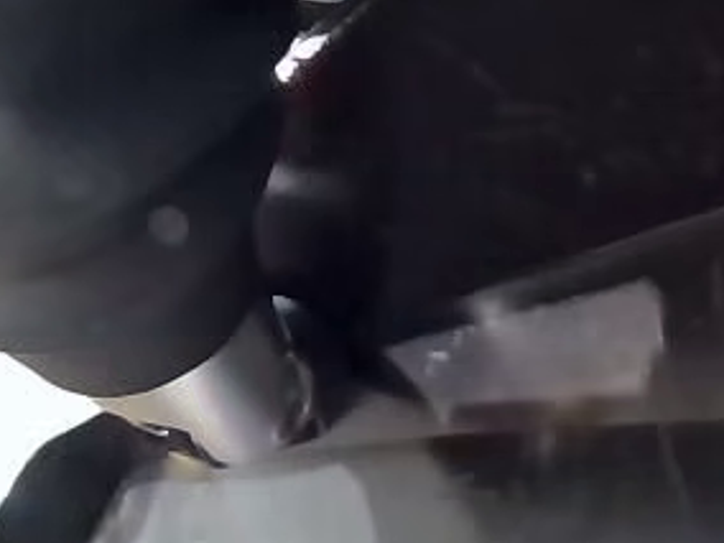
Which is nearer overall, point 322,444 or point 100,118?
point 100,118

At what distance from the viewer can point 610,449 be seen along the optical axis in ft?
0.26

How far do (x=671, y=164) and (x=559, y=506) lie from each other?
0.04 metres

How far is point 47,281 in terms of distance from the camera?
0.07 meters

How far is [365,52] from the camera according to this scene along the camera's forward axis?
99 mm

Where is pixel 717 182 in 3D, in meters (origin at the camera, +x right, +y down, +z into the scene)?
(0.034, -0.009, 0.075)

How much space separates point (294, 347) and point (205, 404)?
1.6 cm

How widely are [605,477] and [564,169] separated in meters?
0.03

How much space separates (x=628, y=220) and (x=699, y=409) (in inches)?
0.82

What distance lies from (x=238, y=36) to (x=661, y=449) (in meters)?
0.05

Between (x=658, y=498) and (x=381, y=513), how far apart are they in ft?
0.13

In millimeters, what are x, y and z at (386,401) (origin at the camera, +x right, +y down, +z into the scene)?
(3, 17, 105)

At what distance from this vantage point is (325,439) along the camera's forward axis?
0.11 m

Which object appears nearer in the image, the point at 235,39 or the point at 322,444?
the point at 235,39

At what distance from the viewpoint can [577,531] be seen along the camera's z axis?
3.07 inches

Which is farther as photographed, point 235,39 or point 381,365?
point 381,365

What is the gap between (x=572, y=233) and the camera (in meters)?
0.09

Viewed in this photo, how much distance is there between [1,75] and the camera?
0.184 feet

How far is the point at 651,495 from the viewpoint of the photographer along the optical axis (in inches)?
2.89

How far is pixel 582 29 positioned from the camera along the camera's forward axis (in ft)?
0.26

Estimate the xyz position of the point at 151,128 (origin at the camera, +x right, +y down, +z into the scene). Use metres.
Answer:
(-0.016, -0.011, 0.064)
